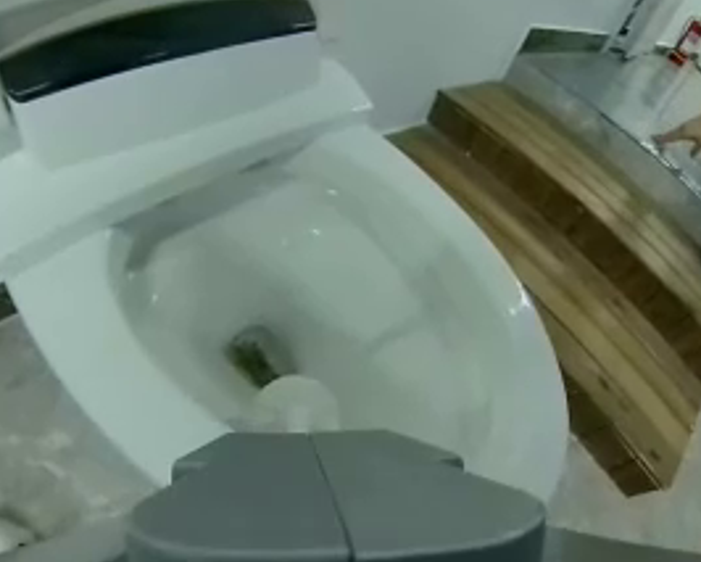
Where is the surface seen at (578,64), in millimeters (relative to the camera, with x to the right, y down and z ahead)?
(861, -810, 1311)

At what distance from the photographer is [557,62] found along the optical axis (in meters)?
1.239

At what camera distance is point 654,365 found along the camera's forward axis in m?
0.784

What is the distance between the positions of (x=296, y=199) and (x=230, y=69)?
0.183 m

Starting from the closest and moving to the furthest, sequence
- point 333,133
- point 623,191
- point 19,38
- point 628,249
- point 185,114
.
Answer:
point 19,38, point 185,114, point 333,133, point 628,249, point 623,191

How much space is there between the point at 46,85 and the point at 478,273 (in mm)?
383

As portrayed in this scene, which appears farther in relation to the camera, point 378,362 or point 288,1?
point 378,362

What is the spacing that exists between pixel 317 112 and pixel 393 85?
1.965 ft

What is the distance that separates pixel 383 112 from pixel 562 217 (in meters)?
0.516

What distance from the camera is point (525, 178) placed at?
972 millimetres

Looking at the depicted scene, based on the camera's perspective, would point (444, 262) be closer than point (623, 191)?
Yes

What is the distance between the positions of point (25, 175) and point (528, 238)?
37.40 inches

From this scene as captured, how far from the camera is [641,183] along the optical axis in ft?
3.362

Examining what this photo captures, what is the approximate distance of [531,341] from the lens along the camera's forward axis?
1.082 feet

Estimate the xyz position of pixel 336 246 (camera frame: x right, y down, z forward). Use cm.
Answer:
(-1.7, -4.2, 48.6)

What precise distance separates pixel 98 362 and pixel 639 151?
1.339 meters

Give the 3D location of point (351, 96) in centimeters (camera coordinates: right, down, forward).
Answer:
(0.4, -21.4, 44.0)

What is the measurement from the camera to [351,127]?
0.449 meters

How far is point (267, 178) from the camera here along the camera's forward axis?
0.447 metres

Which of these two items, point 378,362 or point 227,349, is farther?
point 227,349

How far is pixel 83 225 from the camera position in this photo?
0.878 ft

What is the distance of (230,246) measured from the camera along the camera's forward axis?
0.462 meters

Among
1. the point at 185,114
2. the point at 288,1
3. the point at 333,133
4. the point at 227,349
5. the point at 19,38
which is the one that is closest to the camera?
the point at 19,38
